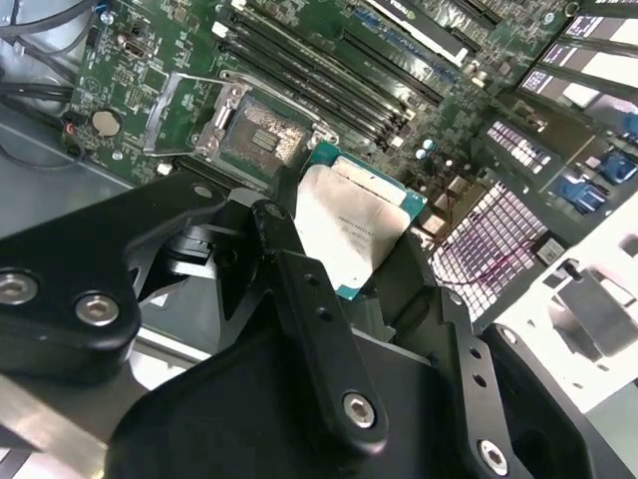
What's the 3D distance the spot at pixel (x=365, y=394) to the spot at pixel (x=202, y=58)? Round it.
=> 29 cm.
What's the 3D distance the spot at pixel (x=494, y=434) to the spot at pixel (x=291, y=436)? Round it.
=> 4 cm.
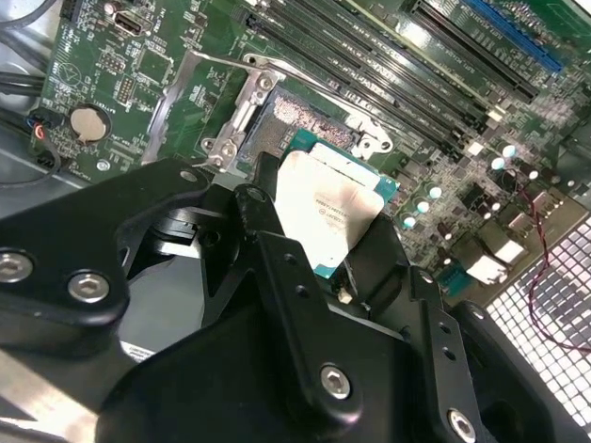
What's the 3D distance the spot at pixel (x=157, y=189) to the spot at pixel (x=284, y=219)? Round it.
=> 6 cm.
What's the 3D distance the spot at pixel (x=216, y=120) to the spot at pixel (x=360, y=87)? Round it.
=> 9 cm.
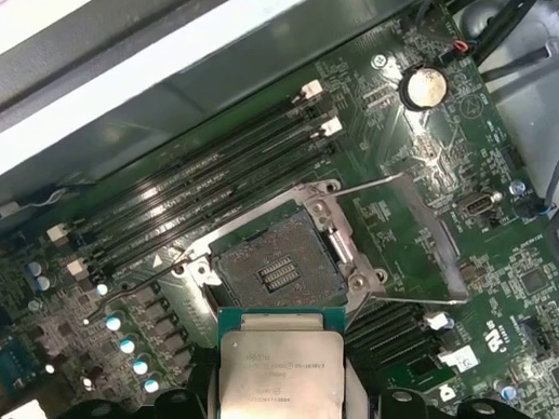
What's the 3D distance the spot at pixel (x=364, y=188) to the spot at pixel (x=145, y=325)? Round it.
=> 14 cm.
What's the 3D distance the spot at pixel (x=95, y=295) to the spot at pixel (x=280, y=140)? Round it.
=> 13 cm.
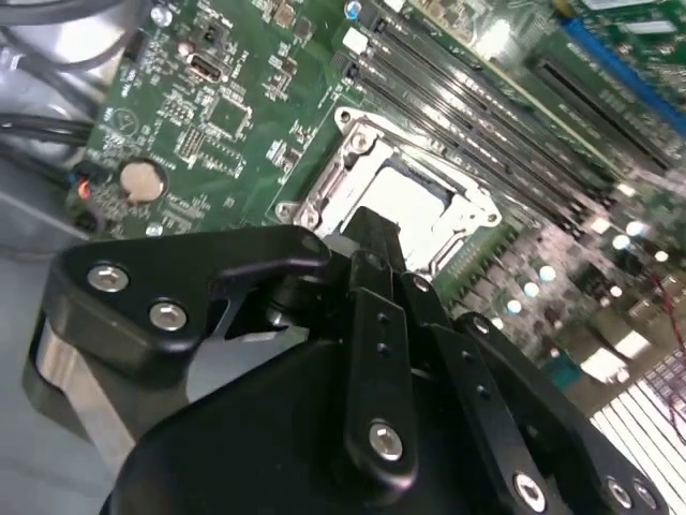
What's the 3D distance the spot at pixel (x=44, y=392) to the spot at pixel (x=106, y=281)? Round it.
=> 3 cm.
What's the 3D distance the spot at pixel (x=129, y=227) to the spot at pixel (x=575, y=470)? Round it.
=> 22 cm.
